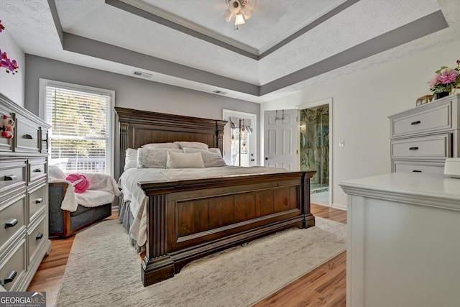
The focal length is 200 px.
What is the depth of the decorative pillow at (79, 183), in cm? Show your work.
Opposite edges: (70, 173), (83, 192)
Real span ≈ 33.1 cm
Apparent span = √((83 − 70)² + (192 − 173)²) = 23 px
Distance from the camera = focal length × real span ÷ apparent span = 200 × 33.1 ÷ 23 = 287.8 cm
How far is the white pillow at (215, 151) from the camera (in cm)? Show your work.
Opposite edges: (208, 149), (222, 155)
Real span ≈ 32.1 cm
Apparent span = √((222 − 208)² + (155 − 149)²) = 15 px
Distance from the camera = focal length × real span ÷ apparent span = 200 × 32.1 ÷ 15 = 428.0 cm
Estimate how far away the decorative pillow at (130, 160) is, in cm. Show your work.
Opposite edges: (129, 148), (126, 169)
Real span ≈ 35.4 cm
Apparent span = √((129 − 126)² + (169 − 148)²) = 21 px
Distance from the camera = focal length × real span ÷ apparent span = 200 × 35.4 ÷ 21 = 337.1 cm
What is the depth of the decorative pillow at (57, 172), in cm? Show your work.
Opposite edges: (48, 175), (66, 175)
Real span ≈ 22.5 cm
Apparent span = 66 − 48 = 18 px
Distance from the camera = focal length × real span ÷ apparent span = 200 × 22.5 ÷ 18 = 250.0 cm
